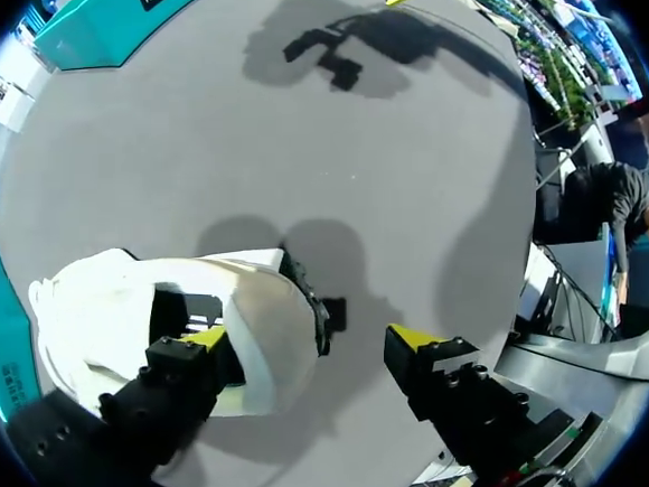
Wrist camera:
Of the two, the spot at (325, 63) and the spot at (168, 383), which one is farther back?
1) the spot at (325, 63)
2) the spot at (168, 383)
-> 1
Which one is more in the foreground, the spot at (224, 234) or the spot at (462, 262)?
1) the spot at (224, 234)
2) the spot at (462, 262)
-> 1
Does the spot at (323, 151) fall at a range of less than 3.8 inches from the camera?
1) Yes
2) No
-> 2
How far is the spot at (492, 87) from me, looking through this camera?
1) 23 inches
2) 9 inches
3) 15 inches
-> 2
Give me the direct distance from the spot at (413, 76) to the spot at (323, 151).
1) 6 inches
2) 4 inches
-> 1
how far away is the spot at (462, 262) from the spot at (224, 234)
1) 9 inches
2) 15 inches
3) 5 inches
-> 1
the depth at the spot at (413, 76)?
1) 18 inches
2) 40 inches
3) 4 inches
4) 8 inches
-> 4
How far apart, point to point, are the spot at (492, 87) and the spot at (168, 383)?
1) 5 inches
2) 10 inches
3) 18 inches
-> 3
